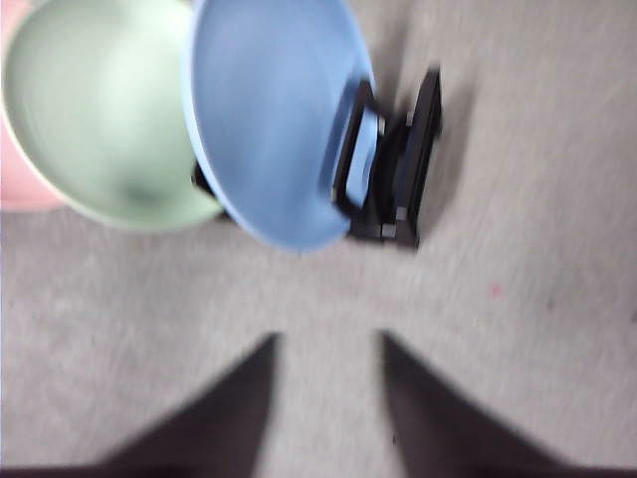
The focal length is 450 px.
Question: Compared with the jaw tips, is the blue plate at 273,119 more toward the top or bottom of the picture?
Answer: top

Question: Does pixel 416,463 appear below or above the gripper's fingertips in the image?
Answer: below

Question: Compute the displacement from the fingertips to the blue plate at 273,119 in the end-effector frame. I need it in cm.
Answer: left by 4 centimeters, up by 4 centimeters, forward by 21 centimeters

